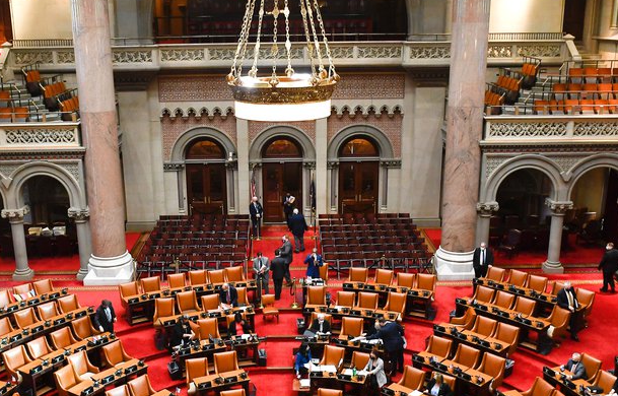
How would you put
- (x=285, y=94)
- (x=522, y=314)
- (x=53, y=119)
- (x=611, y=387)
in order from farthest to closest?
(x=53, y=119) → (x=522, y=314) → (x=611, y=387) → (x=285, y=94)

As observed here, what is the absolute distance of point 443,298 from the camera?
651 inches

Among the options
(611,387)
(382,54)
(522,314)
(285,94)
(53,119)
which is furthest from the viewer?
(382,54)

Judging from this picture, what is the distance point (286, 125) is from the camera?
21.6m

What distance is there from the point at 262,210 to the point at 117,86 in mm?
5858

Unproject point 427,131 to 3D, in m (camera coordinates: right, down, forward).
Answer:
(3.69, -2.07, 21.50)

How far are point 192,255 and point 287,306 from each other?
11.3 ft

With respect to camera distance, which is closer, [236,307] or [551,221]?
[236,307]

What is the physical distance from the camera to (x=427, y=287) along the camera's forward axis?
15.4 m

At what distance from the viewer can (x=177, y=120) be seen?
2124cm

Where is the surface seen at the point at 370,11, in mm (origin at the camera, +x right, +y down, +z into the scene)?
(2081, -6323, 23326)

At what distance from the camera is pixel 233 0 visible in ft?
75.1

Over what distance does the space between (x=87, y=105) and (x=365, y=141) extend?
9286mm

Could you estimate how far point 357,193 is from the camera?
22.2 metres

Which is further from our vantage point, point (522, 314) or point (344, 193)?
point (344, 193)

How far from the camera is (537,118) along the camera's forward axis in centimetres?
1732

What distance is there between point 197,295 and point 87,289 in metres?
3.42

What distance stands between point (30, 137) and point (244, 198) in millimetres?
7125

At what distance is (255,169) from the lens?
21.7 meters

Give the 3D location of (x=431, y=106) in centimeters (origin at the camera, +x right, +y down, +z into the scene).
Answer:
(379, -285, 2136)

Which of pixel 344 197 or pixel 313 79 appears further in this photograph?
pixel 344 197

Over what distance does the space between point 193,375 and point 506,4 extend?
1585 cm

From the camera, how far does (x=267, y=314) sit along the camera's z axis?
15262mm
